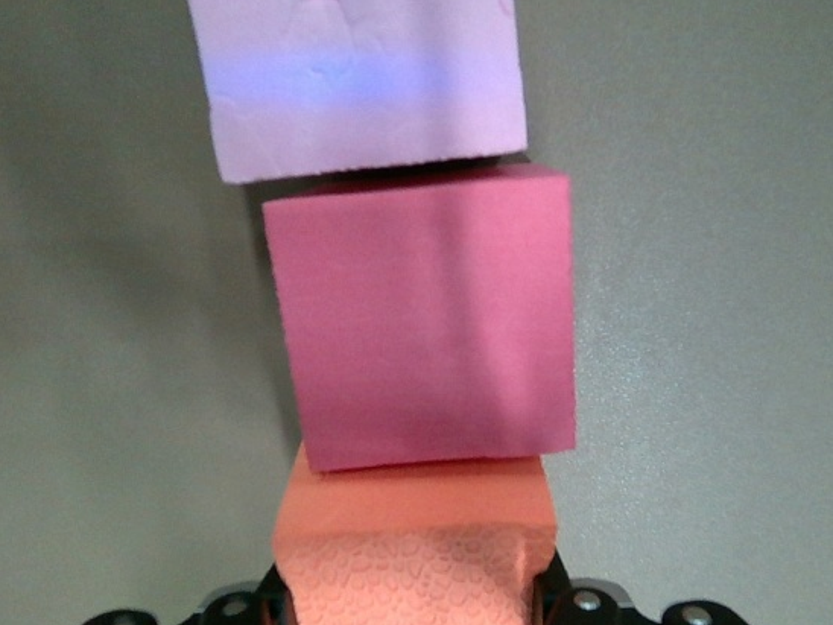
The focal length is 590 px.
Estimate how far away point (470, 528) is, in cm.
11.8
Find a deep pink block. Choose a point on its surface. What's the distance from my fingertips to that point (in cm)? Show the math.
Where the fingertips would meet: at (423, 543), depth ≈ 16.4 cm
Deep pink block: at (423, 288), depth ≈ 11.6 cm
Ahead = object depth − fingertip depth = 11.6 − 16.4 = -4.8 cm
Right of the fingertips ≈ 0.3 cm
Down from the fingertips ≈ -6.8 cm
Total distance = √(ahead² + right² + down²) = √((-4.8)² + 0.3² + (-6.8)²) = 8.3 cm
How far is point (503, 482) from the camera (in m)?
0.13
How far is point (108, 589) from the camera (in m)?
0.21
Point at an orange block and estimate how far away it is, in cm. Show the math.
Pixel: (409, 566)
Edges: (280, 569), (532, 579)
Apparent size = √((532 − 280)² + (579 − 569)²) = 252 px
Physical size ≈ 5.2 cm
Depth = focal length × physical size / apparent size = 590 × 5.2 / 252 = 12.2 cm
